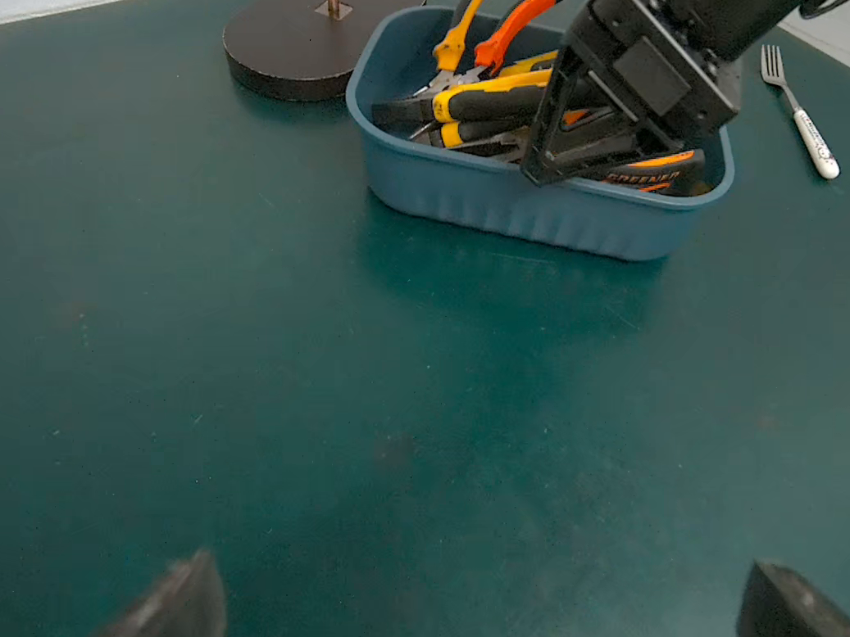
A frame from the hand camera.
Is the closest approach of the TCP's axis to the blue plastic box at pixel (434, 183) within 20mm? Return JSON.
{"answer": false}
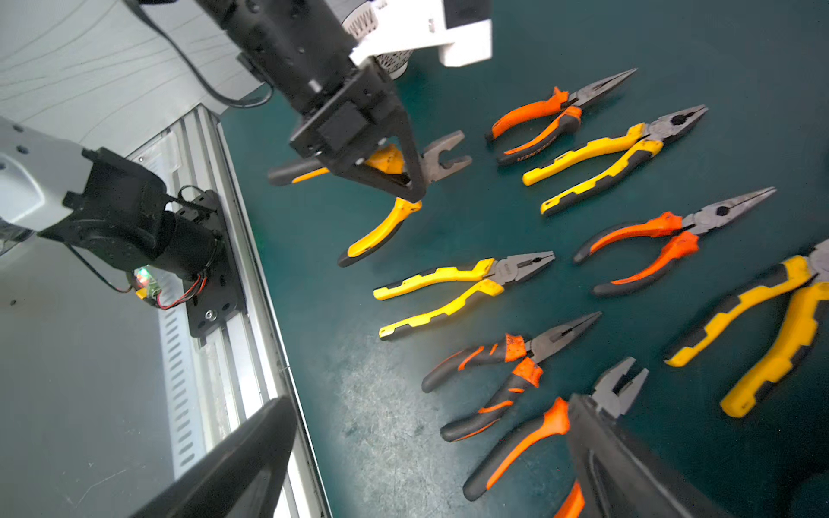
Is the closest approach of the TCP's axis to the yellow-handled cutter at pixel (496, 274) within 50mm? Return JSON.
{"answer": false}
